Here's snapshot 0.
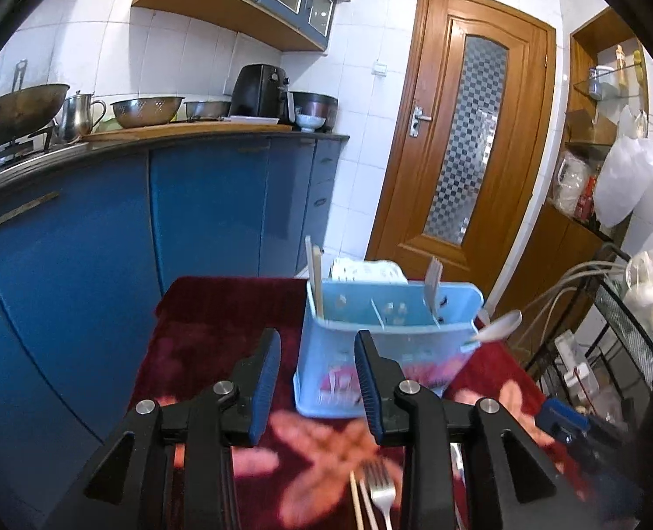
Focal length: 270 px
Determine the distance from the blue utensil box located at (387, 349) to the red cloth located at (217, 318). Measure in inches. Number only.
10.2

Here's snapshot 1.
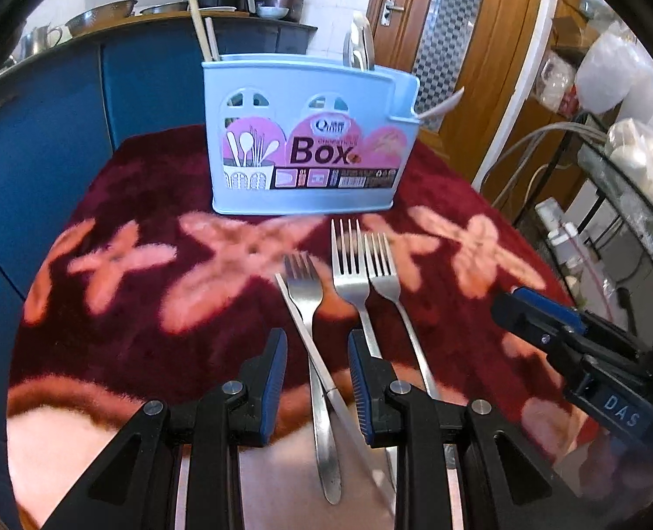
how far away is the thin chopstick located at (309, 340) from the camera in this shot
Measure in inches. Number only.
6.3

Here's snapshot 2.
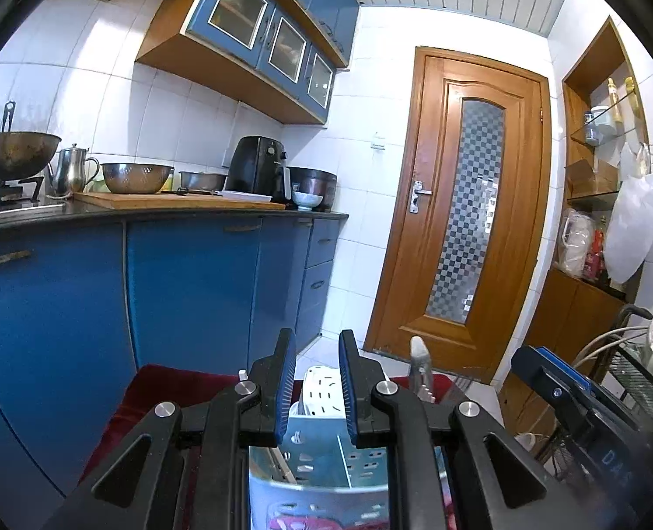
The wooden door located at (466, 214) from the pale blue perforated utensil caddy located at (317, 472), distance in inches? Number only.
56.4

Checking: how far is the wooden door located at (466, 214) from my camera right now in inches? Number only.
51.3

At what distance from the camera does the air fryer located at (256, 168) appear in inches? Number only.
40.8

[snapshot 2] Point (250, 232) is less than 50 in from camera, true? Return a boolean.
True

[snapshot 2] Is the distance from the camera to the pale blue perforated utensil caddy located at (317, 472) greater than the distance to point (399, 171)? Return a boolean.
False

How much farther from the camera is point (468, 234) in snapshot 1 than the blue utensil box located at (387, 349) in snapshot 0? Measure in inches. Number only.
3.0

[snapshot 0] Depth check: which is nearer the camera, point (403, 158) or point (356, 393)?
point (356, 393)

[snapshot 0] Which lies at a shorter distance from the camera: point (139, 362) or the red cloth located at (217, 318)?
red cloth located at (217, 318)

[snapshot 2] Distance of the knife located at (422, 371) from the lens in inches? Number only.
7.1

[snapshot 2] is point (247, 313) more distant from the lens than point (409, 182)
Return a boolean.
False

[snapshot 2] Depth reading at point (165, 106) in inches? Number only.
31.7

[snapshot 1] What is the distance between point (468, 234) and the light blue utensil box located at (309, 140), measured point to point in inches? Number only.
8.2

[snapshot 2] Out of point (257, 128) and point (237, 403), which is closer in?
point (237, 403)

